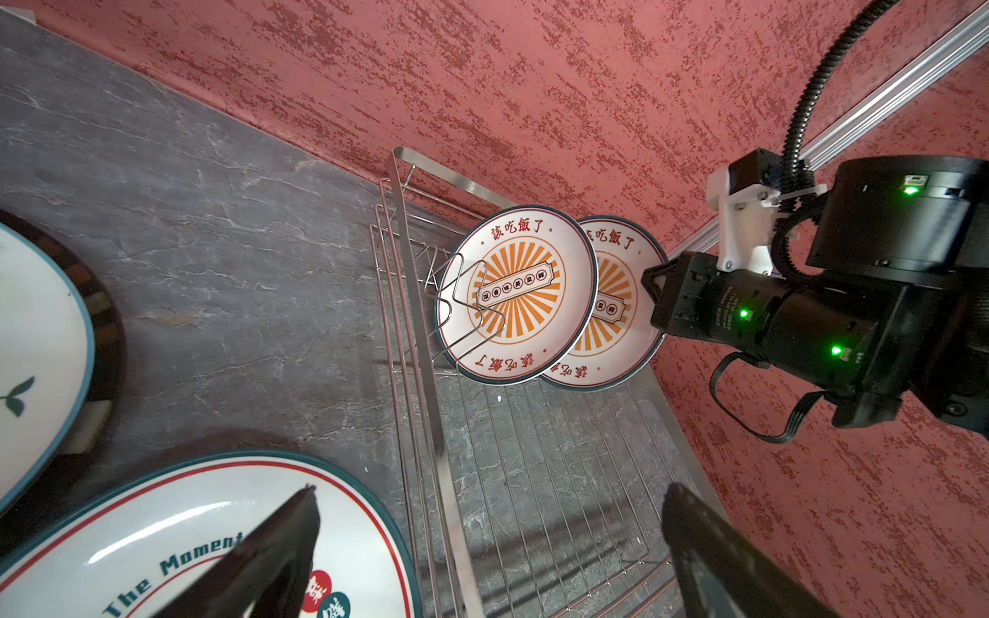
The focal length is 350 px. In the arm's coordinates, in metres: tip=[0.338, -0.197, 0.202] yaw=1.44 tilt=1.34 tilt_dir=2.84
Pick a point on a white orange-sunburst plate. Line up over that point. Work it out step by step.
White orange-sunburst plate: at (616, 346)
Going straight down, the gripper lands at: (283, 613)
Offset right in the image ≈ 0.230 m
Offset up in the image ≈ 0.220 m
Image right, in the arm's axes = (cos(yaw), sin(yaw)) = (cos(1.44), sin(1.44)) = (0.130, 0.991)
Image up, in the arm's axes = (-sin(yaw), cos(yaw)) = (-0.991, 0.130)
Move = offset right · image right + offset up · image up = 0.230 · (0.130, 0.991) + 0.220 · (-0.991, 0.130) = (-0.188, 0.257) m
New position = tip + move = (0.338, -0.197) + (-0.188, 0.257) = (0.150, 0.060) m
Distance to move = √((-0.188)² + 0.257²) = 0.318 m
Lined up before moving (within 0.02 m)? 0.318 ≥ 0.02, so no
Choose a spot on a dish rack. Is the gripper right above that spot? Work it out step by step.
Dish rack: at (537, 477)
Going straight down, the gripper lands at: (283, 613)
Offset right in the image ≈ 0.210 m
Offset up in the image ≈ 0.121 m
Image right, in the arm's axes = (cos(yaw), sin(yaw)) = (cos(1.44), sin(1.44)) = (0.130, 0.991)
Image up, in the arm's axes = (-sin(yaw), cos(yaw)) = (-0.991, 0.130)
Move = offset right · image right + offset up · image up = 0.210 · (0.130, 0.991) + 0.121 · (-0.991, 0.130) = (-0.093, 0.224) m
New position = tip + move = (0.338, -0.197) + (-0.093, 0.224) = (0.245, 0.027) m
Distance to move = √((-0.093)² + 0.224²) = 0.243 m
Lined up (within 0.02 m)? 0.243 ≥ 0.02, so no
